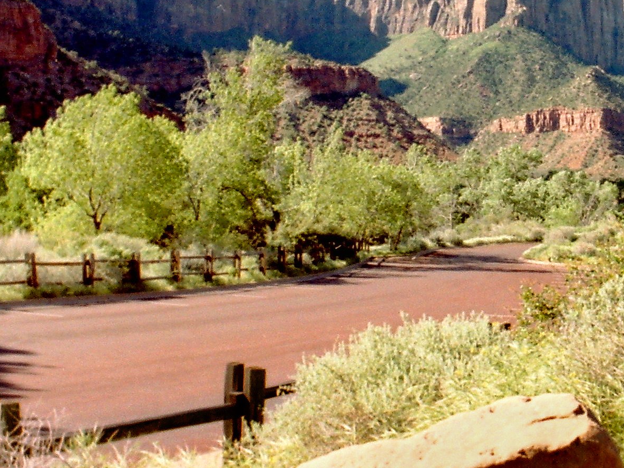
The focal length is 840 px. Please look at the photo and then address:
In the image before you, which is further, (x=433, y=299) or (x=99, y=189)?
(x=99, y=189)

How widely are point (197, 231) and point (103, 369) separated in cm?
1992

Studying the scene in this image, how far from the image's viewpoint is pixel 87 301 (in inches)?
867

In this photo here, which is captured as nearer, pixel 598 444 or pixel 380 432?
pixel 598 444

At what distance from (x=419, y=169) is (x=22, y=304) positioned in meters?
55.1

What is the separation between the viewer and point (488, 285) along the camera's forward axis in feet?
90.2

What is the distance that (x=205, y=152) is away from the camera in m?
32.1

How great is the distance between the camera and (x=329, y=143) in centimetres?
4162

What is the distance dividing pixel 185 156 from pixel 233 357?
1943cm

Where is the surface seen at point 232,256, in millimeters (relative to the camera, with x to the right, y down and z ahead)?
(-2767, 755, 31151)

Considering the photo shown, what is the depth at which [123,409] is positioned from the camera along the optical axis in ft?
32.9

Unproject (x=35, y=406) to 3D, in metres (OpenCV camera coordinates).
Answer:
(-3.02, 1.89, 10.19)

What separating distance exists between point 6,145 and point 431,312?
23679mm

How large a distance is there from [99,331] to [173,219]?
1530 centimetres

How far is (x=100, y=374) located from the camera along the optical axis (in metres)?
12.2

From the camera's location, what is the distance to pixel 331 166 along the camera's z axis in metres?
39.9

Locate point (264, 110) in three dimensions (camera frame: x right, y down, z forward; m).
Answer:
(-1.95, -5.23, 36.08)

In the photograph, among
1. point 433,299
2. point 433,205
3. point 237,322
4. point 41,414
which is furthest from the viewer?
point 433,205

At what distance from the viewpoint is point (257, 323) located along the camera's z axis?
59.7ft

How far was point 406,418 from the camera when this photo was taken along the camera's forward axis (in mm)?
5691

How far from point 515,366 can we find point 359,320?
1221cm

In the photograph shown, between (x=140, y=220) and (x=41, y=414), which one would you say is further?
(x=140, y=220)

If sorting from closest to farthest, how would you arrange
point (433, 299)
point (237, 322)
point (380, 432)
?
point (380, 432), point (237, 322), point (433, 299)
